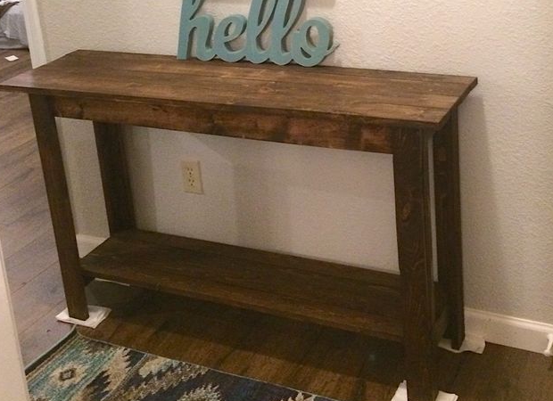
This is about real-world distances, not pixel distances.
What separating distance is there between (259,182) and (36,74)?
2.26ft

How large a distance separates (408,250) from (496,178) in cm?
36

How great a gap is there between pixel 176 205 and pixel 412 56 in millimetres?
923

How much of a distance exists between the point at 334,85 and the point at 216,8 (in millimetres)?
477

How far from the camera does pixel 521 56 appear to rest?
6.25 ft

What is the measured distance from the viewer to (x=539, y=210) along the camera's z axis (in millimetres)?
2032

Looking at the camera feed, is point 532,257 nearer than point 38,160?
Yes

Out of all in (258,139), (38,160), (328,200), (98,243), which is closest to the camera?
(258,139)

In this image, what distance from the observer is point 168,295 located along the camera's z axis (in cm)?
257

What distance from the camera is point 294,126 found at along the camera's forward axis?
1.86 metres

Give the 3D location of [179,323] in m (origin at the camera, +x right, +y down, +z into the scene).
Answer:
(-0.29, 0.37, 2.43)

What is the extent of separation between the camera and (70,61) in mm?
2341

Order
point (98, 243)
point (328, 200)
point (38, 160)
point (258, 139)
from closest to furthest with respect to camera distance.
point (258, 139) < point (328, 200) < point (98, 243) < point (38, 160)

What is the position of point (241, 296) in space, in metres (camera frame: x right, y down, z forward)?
(-0.10, 0.26, 2.19)

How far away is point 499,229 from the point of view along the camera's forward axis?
82.7 inches

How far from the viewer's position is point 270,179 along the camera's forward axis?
2355 mm

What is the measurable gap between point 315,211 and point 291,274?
197mm

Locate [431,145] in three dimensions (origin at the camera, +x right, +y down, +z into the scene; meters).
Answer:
(0.39, -0.14, 2.03)

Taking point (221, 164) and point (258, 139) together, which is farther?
point (221, 164)

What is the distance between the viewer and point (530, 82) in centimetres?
192

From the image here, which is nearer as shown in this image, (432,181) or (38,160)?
(432,181)

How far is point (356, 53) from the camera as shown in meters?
2.09

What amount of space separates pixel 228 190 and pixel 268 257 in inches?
9.6
